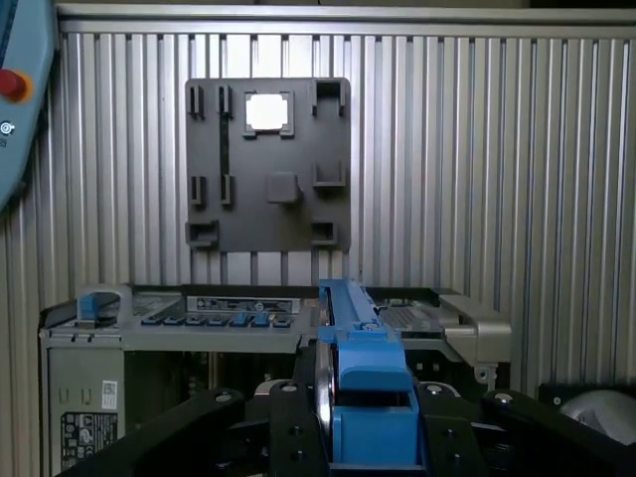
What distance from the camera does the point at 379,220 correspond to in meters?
0.501

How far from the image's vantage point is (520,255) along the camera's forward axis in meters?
0.506

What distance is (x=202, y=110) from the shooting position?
0.478 m

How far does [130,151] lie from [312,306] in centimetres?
30.5

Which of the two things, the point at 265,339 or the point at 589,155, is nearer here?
the point at 265,339

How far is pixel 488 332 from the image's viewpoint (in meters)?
0.340

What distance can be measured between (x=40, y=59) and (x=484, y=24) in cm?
54.4

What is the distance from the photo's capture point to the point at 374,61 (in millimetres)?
494

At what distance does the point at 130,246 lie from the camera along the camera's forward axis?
0.501 m

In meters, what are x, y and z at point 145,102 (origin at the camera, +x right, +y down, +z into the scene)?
(-0.222, -0.176, 0.493)

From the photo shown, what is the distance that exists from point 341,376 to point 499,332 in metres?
0.290

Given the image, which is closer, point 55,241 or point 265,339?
point 265,339

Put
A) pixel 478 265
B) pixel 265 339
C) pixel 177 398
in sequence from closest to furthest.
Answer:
pixel 265 339 < pixel 177 398 < pixel 478 265

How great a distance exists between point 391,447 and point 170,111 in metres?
0.500

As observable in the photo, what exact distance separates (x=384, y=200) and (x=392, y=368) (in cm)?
41.5

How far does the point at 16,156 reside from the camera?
0.456 metres

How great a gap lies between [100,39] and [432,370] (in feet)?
1.938

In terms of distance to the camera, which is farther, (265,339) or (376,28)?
(376,28)

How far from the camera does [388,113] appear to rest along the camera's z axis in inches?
19.55

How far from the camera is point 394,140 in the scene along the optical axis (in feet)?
1.633

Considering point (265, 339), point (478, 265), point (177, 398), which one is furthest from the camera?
point (478, 265)

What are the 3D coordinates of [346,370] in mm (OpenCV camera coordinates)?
(7, 33, 98)

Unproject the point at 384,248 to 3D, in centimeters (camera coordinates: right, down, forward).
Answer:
(8.3, 1.1, 50.3)
